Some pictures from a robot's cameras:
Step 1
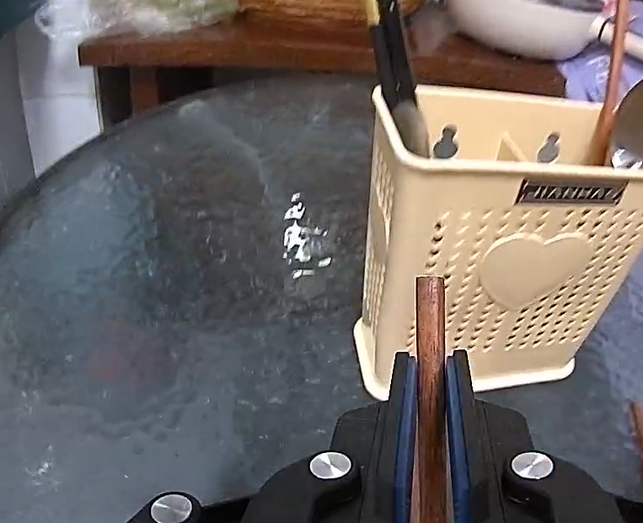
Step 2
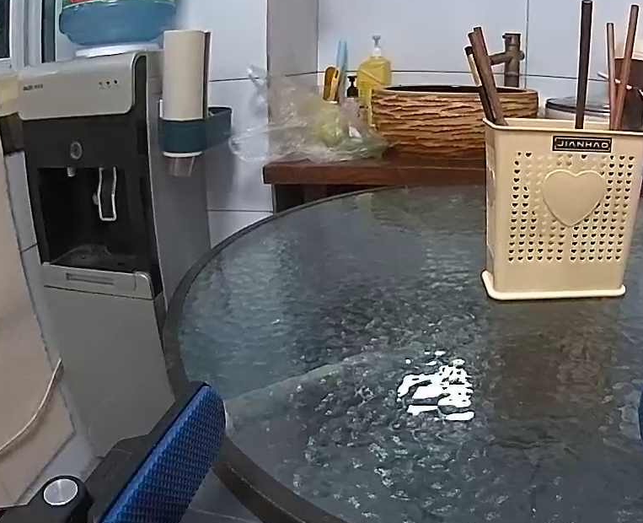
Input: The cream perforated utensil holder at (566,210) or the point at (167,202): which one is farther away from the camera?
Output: The point at (167,202)
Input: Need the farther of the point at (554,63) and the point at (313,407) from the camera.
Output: The point at (554,63)
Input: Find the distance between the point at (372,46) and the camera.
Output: Approx. 1349 millimeters
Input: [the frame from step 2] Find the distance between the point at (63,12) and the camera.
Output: Approx. 878 millimeters
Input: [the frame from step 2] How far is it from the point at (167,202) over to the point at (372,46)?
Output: Approx. 732 millimeters
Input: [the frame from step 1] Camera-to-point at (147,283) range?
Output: Approx. 348 millimeters
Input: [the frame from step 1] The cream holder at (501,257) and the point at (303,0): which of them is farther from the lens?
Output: The point at (303,0)
